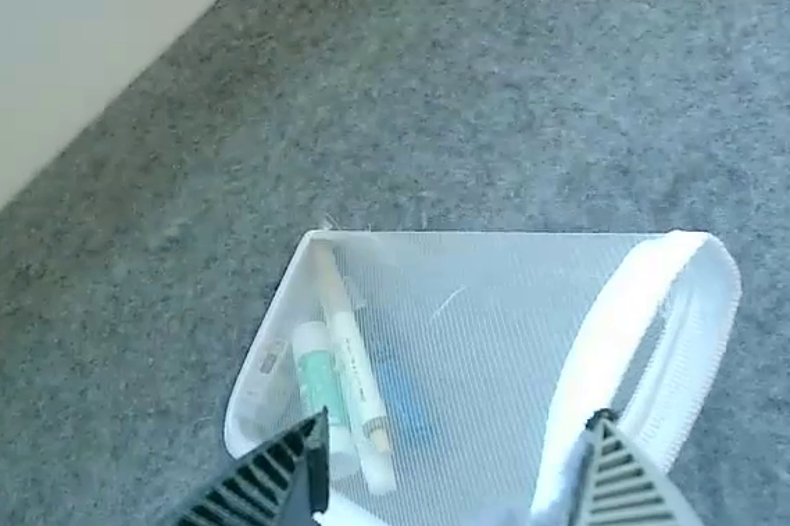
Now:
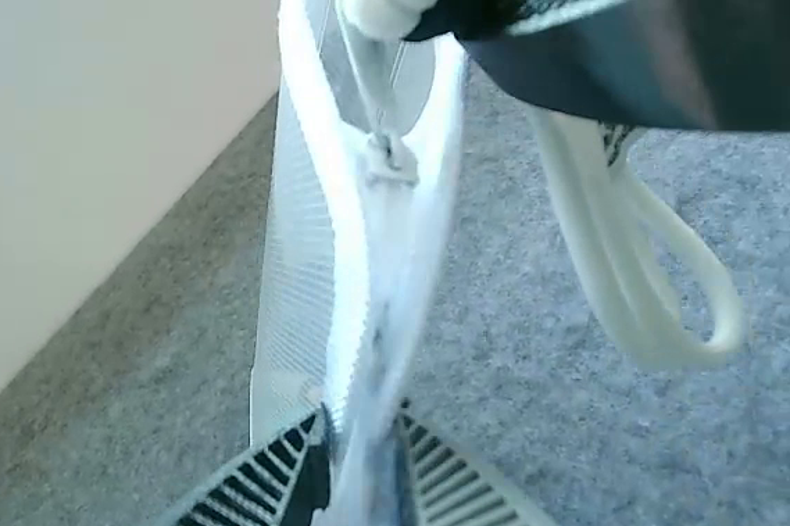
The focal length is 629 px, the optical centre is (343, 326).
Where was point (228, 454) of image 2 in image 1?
[240, 335]
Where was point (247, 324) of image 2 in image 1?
[258, 207]
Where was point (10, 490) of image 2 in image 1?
[12, 333]
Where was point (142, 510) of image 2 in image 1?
[156, 372]
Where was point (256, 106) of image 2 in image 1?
out of view
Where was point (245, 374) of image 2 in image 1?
[255, 258]
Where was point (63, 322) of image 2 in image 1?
[46, 160]
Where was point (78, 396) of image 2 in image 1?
[76, 248]
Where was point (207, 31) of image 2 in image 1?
out of view
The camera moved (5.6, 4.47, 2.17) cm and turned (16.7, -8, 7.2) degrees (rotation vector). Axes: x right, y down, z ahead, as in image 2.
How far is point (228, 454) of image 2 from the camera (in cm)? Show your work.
Match in image 1: (240, 335)
Lens distortion: small
Corrected for the turn = (240, 335) rotated by (-16.7, 8, -7.2) degrees = (340, 531)
Parallax in x = 340 - 228 = 112 px
Pixels from centre = 340 - 343 = -3 px
Depth = (focal length * move right - pixels from centre * move ahead) / parallax = (629 * 5.6 - (-3) * 2.17) / 112 = (3522.4 - (-6.51)) / 112 = 3528.91 / 112 = 31.5 cm
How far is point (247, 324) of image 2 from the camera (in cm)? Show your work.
Match in image 1: (258, 207)
Lens distortion: small
Corrected for the turn = (258, 207) rotated by (-16.7, 8, -7.2) degrees = (345, 398)
Parallax in x = 345 - 247 = 98 px
Pixels from centre = 345 - 343 = 2 px
Depth = (focal length * move right - pixels from centre * move ahead) / parallax = (629 * 5.6 - 2 * 2.17) / 98 = (3522.4 - 4.34) / 98 = 3518.06 / 98 = 35.9 cm
